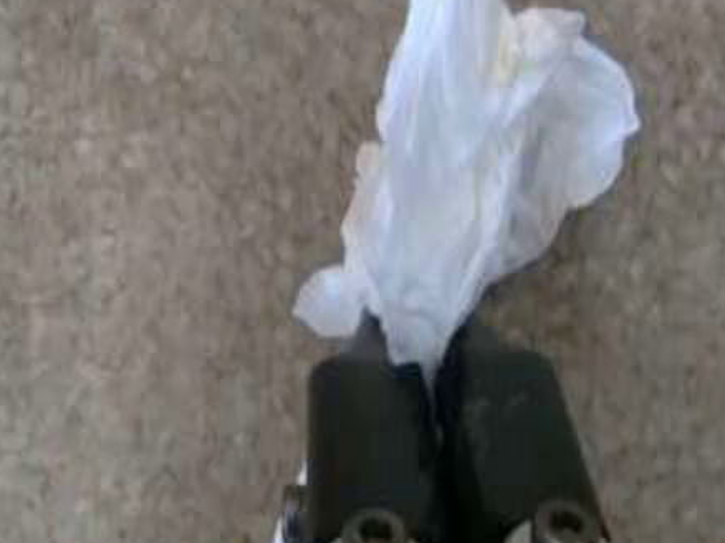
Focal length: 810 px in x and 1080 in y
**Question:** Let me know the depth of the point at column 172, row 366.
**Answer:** 5 in

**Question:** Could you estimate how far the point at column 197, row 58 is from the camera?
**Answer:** 5 in

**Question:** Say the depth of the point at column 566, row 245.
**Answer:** 5 in

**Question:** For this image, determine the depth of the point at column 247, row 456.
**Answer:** 5 in

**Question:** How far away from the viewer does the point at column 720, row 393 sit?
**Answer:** 5 in

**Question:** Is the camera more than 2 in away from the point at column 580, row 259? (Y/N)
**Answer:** Y

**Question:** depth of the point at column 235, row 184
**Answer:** 5 in

